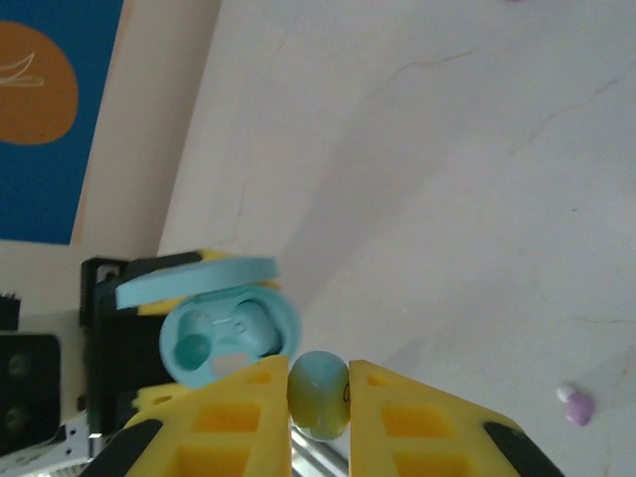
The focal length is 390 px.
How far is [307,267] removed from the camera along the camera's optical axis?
0.471m

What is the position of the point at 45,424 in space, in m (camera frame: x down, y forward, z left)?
(0.070, 0.146, 0.102)

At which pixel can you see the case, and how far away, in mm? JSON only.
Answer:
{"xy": [229, 333], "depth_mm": 154}

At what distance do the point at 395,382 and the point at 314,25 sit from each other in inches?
20.91

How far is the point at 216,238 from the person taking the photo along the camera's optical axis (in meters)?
0.597

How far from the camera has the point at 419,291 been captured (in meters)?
0.375

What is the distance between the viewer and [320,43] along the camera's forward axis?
19.65 inches

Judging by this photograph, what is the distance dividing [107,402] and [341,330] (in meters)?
0.287

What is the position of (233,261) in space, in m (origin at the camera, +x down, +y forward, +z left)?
(0.008, 0.129, 0.027)

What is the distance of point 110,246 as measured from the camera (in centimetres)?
69.7

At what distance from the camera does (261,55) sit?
57.5cm

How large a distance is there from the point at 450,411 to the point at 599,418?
0.294 meters

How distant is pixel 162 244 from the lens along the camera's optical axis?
699 millimetres

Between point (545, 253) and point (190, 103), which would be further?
point (190, 103)

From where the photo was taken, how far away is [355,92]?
17.82 inches

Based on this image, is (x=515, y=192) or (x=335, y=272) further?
(x=335, y=272)

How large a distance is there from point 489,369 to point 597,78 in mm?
247

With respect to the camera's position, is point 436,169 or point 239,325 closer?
point 239,325
